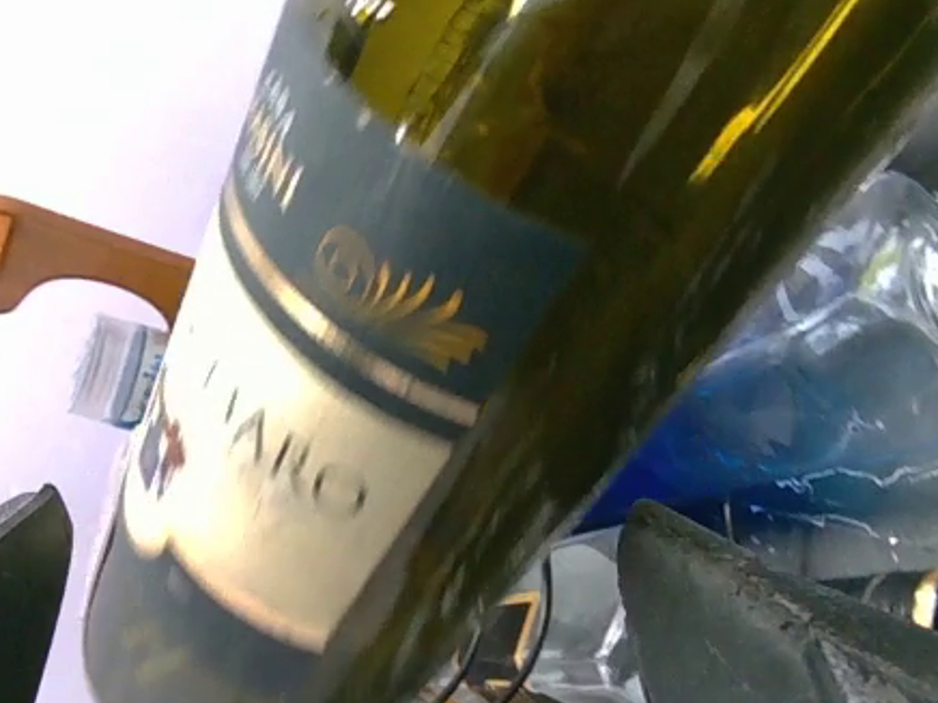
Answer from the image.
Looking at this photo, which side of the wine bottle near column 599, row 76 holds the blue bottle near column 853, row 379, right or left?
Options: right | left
right
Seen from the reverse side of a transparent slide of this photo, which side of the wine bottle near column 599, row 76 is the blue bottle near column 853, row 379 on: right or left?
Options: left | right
left
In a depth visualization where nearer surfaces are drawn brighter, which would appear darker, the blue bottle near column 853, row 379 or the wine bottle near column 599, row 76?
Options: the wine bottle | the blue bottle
the blue bottle
